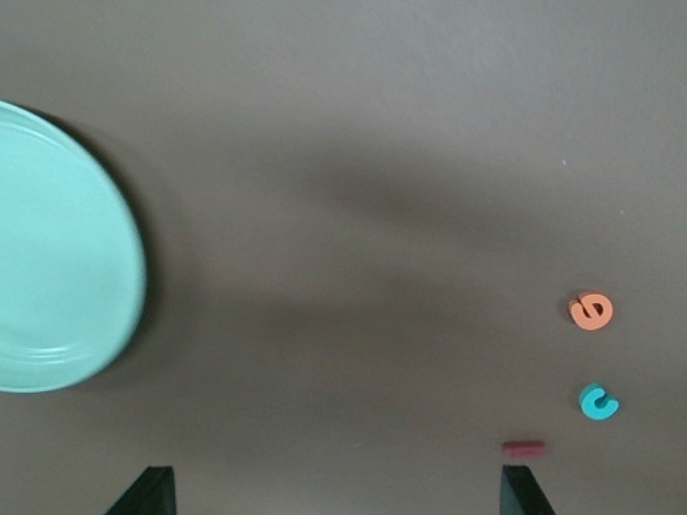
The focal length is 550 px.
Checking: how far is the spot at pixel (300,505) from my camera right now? 42.6 cm
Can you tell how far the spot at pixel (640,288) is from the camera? 34.8 cm
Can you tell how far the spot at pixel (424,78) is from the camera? 32.6 cm
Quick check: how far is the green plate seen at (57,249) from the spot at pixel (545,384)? 34.4 cm
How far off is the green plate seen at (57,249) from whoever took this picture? 37.6 cm
